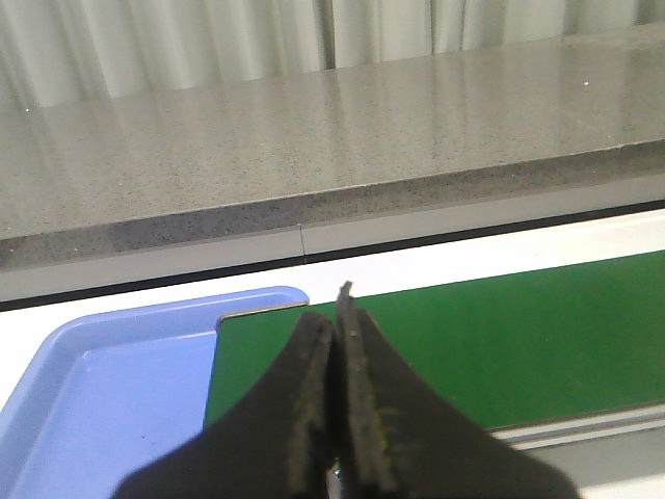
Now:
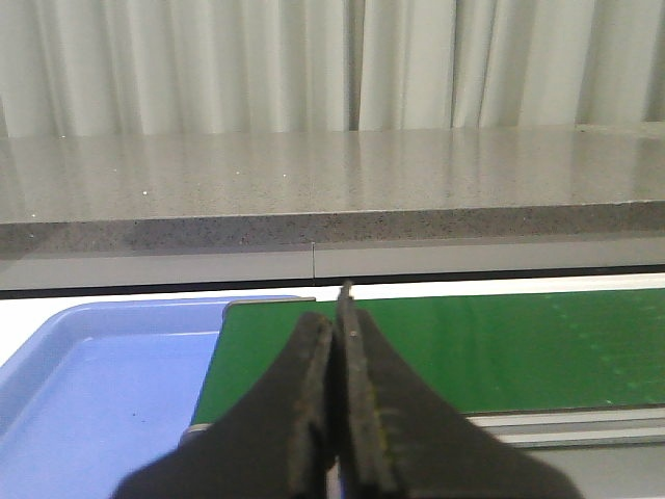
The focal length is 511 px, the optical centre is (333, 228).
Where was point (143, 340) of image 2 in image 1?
[142, 349]
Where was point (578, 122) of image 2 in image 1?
[565, 32]
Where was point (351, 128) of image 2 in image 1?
[328, 65]
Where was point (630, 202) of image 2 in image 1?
[620, 146]
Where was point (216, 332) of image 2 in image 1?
[214, 333]
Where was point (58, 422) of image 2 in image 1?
[71, 453]
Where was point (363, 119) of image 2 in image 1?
[339, 52]
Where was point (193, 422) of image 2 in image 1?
hidden
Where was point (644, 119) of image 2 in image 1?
[635, 21]
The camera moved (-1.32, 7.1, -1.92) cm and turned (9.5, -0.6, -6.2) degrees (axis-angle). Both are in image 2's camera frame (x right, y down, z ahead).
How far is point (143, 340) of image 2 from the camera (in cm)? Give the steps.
In image 1: (142, 349)
Lens distortion: small
With the camera's turn undone = (142, 349) rotated by (-9.5, 0.6, 6.2) degrees = (121, 419)
Shift in y = 419 - 340 = 79 px
Pixels from centre = 419 - 228 = 191 px
Depth = (focal length * move down - pixels from centre * move ahead) / shift = (511 * 7.1 - 191 * (-1.92)) / 79 = (3628.1 - (-366.72)) / 79 = 3994.82 / 79 = 50.6 cm
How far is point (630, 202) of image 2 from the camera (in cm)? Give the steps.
In image 1: (620, 146)
Lens distortion: small
With the camera's turn undone = (620, 146) rotated by (-9.5, 0.6, 6.2) degrees = (627, 263)
Shift in y = 263 - 202 = 61 px
Pixels from centre = 263 - 228 = 35 px
Depth = (focal length * move down - pixels from centre * move ahead) / shift = (511 * 7.1 - 35 * (-1.92)) / 61 = (3628.1 - (-67.2)) / 61 = 3695.3 / 61 = 60.6 cm
